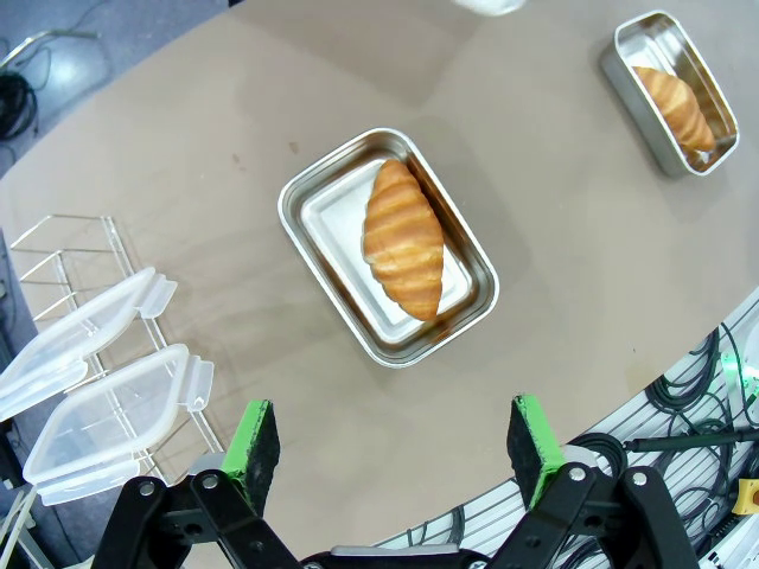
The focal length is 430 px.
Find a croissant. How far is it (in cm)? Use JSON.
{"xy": [401, 225], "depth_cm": 35.8}
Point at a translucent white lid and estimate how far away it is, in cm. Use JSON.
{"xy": [122, 414], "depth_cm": 39.8}
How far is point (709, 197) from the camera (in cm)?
41.3
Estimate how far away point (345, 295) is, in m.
0.402
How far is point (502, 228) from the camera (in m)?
0.406
